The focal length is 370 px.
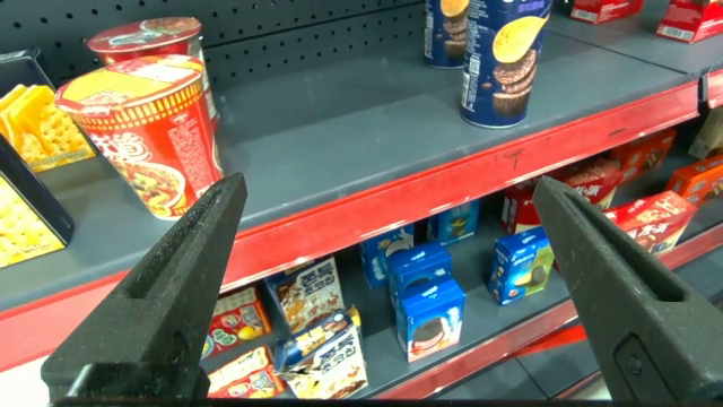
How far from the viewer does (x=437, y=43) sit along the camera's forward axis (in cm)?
46.2

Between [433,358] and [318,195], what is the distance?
1.373ft

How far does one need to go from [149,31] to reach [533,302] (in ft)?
2.236

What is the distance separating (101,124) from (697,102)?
577 millimetres

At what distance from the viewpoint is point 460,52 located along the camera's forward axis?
1.518ft

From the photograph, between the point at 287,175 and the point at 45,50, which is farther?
the point at 45,50

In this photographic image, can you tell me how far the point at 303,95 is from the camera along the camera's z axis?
445 mm

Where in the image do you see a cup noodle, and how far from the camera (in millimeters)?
(147, 130), 235 millimeters

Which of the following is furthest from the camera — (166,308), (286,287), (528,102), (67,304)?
(286,287)

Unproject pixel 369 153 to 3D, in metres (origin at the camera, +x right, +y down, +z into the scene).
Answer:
(0.007, -0.051, 0.334)

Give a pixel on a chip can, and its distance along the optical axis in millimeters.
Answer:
[504, 57], 316 millimeters

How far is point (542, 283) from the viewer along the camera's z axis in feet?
2.161

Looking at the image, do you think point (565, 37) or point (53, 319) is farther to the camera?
point (565, 37)

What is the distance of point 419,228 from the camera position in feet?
2.500

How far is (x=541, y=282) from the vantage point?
65.5cm

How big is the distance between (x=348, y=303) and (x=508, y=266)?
0.934 feet

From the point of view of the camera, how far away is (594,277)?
0.093 m

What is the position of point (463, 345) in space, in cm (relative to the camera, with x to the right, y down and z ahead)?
(16.8, 22.5, 60.7)

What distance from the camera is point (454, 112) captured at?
38.2 centimetres
